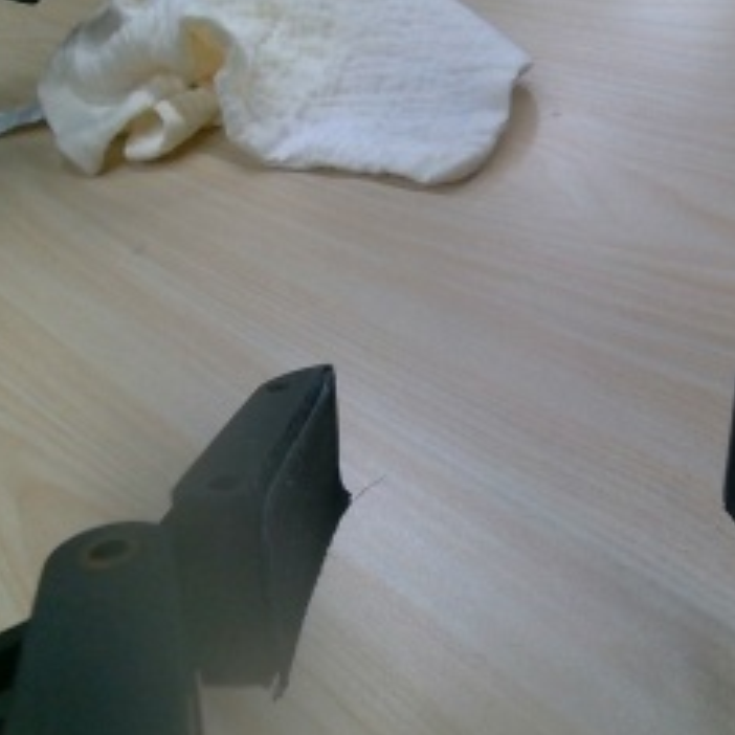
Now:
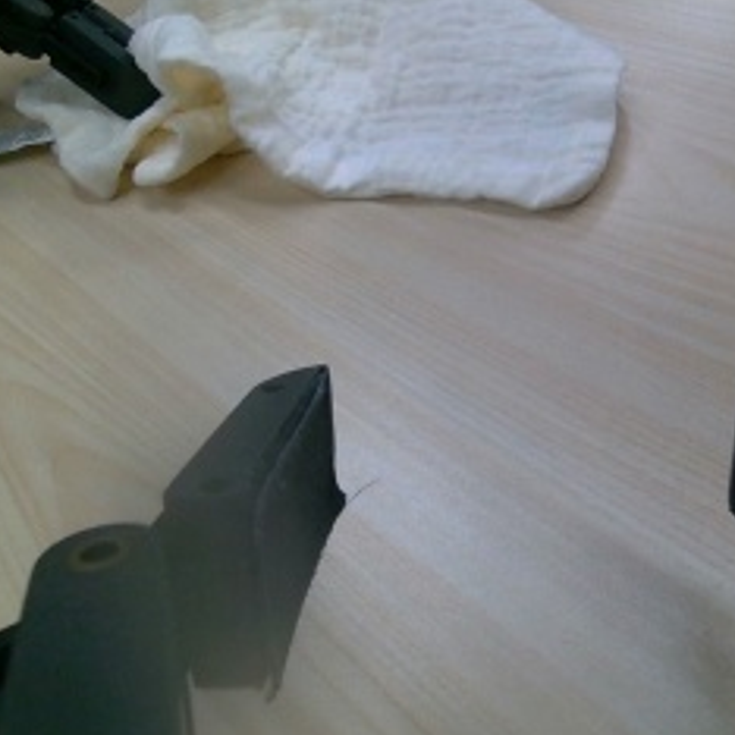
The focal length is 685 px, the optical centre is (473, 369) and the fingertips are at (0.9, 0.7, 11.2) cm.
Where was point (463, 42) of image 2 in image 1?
[398, 39]
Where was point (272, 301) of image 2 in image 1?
[227, 328]
